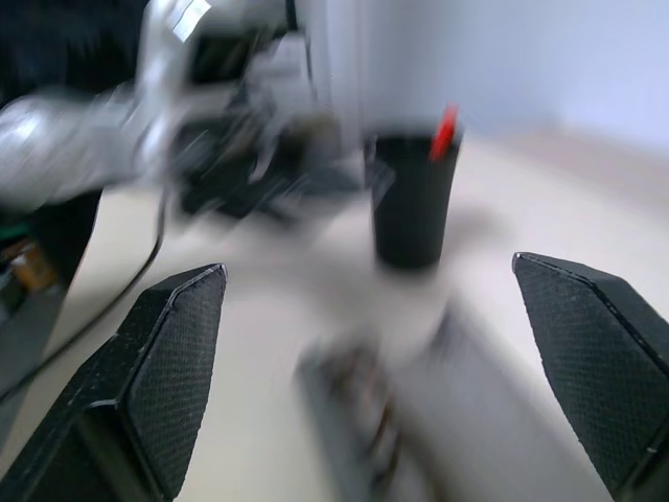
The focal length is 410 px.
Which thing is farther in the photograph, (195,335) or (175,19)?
(175,19)

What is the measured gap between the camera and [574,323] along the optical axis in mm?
78

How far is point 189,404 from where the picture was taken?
76 millimetres

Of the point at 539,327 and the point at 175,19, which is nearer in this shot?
the point at 539,327

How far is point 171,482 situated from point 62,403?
0.077ft

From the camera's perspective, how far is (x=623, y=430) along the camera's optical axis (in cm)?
6.5

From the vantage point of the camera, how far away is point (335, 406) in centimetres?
21.6

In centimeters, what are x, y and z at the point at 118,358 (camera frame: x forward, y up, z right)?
(6.2, -1.6, -3.2)

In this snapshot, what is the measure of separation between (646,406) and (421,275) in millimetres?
299

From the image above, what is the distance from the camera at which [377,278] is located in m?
0.36

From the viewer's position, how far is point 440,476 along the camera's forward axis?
0.20m

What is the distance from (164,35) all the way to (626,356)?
228mm

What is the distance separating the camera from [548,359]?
3.44 inches

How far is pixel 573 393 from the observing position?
7.8cm

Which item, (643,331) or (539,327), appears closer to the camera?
(643,331)

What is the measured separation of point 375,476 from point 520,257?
0.13 metres

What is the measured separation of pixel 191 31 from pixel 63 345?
24.4cm

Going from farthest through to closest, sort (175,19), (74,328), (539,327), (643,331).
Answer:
(74,328) → (175,19) → (539,327) → (643,331)

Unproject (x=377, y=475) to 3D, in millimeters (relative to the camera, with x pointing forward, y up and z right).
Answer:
(185, -102, 21)

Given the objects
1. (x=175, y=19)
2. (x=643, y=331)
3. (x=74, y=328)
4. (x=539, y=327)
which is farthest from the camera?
(x=74, y=328)

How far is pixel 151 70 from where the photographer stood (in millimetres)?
215

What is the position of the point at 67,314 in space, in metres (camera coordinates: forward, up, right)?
(0.338, -0.054, -0.216)
